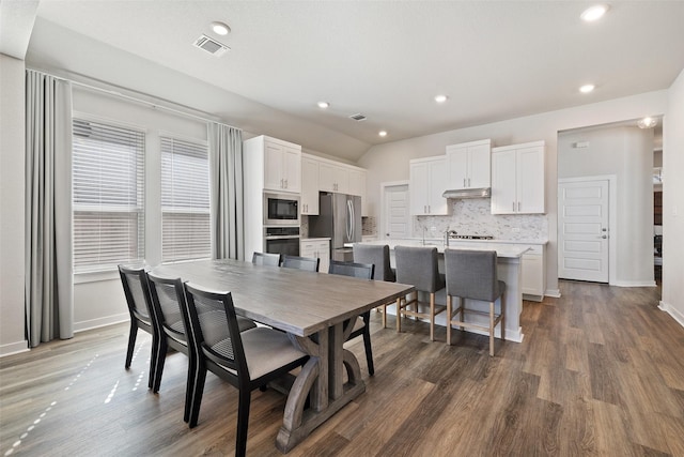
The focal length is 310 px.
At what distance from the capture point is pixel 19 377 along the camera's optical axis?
7.40 feet

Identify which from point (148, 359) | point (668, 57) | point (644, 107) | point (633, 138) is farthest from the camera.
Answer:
point (633, 138)

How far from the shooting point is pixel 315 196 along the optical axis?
216 inches

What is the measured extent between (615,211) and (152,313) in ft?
23.7

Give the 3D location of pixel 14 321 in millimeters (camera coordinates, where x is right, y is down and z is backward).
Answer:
(-2831, 804, -2645)

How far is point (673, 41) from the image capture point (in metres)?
2.84

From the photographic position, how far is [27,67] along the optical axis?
2.80 m

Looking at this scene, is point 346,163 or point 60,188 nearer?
point 60,188

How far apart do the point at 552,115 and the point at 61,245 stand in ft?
21.2

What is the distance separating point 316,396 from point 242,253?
3035 millimetres

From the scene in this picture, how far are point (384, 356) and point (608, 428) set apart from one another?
1466 millimetres

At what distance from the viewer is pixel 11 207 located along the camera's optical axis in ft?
8.54

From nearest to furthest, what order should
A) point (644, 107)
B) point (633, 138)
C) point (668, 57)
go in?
point (668, 57) < point (644, 107) < point (633, 138)

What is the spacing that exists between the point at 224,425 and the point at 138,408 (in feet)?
2.02

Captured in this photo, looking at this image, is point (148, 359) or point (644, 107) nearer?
point (148, 359)

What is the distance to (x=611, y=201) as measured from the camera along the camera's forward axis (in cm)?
561

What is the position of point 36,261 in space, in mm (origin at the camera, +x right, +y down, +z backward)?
(-2818, 306, -2826)

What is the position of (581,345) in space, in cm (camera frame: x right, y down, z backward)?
(225, 109, -287)

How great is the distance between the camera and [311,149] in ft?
19.7

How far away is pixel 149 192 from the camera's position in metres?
3.66

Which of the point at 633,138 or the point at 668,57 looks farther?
the point at 633,138

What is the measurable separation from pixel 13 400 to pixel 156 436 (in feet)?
3.80

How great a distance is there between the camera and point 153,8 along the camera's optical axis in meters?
2.39
